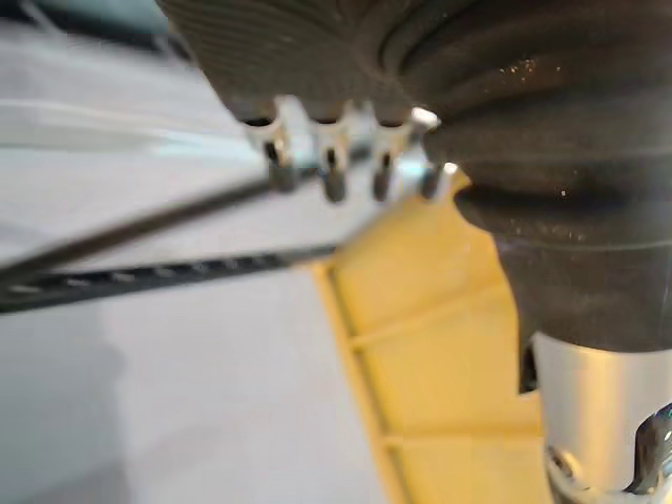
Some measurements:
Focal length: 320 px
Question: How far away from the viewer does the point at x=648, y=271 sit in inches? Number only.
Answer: 2.9

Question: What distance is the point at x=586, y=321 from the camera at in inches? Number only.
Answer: 3.3

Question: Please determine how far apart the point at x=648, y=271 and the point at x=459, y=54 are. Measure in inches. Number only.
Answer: 2.5

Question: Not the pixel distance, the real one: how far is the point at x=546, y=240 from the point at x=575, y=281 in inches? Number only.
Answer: 1.0

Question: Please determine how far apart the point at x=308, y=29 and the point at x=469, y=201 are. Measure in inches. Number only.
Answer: 2.3

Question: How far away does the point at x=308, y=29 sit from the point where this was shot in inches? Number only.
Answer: 3.1

